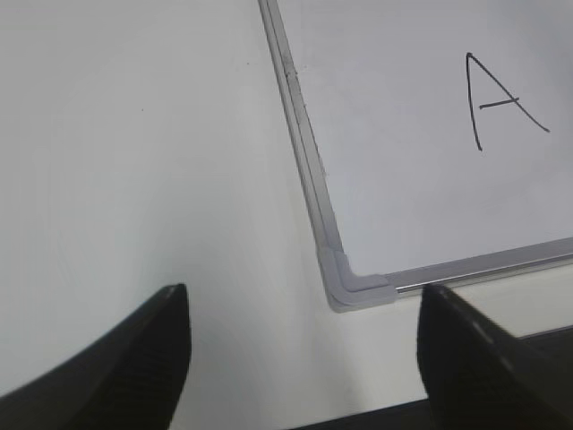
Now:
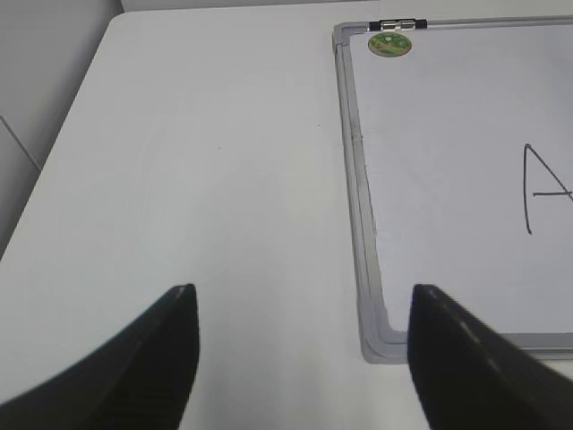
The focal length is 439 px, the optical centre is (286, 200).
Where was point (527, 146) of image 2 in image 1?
[469, 55]
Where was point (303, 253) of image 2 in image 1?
[253, 211]
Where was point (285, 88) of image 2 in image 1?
[203, 25]
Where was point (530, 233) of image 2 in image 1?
[481, 149]
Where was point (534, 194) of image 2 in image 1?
[480, 107]
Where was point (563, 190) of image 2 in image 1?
[509, 97]
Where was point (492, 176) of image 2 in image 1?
[437, 93]
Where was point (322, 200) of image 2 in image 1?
[264, 149]
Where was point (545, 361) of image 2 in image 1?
[508, 278]
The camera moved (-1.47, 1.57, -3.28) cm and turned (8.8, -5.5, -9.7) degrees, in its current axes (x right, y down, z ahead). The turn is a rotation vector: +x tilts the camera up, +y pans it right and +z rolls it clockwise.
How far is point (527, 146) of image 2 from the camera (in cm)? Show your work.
Same point in image 1: (469, 55)
Lens distortion: small
Corrected for the turn = (469, 55) rotated by (-8.8, 5.5, 9.7) degrees = (530, 158)
Shift in y = 158 - 146 = 12 px
Pixels from centre = 158 - 200 = -42 px
Depth = (focal length × move down - pixels from centre × move ahead) / shift = (439 × 1.57 - (-42) × (-3.28)) / 12 = (689.23 - 137.76) / 12 = 551.47 / 12 = 46.0 cm
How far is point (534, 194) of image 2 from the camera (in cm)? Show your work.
Same point in image 1: (480, 107)
Lens distortion: small
Corrected for the turn = (480, 107) rotated by (-8.8, 5.5, 9.7) degrees = (537, 211)
Shift in y = 211 - 194 = 17 px
Pixels from centre = 211 - 200 = 11 px
Depth = (focal length × move down - pixels from centre × move ahead) / shift = (439 × 1.57 - 11 × (-3.28)) / 17 = (689.23 - (-36.08)) / 17 = 725.31 / 17 = 42.7 cm
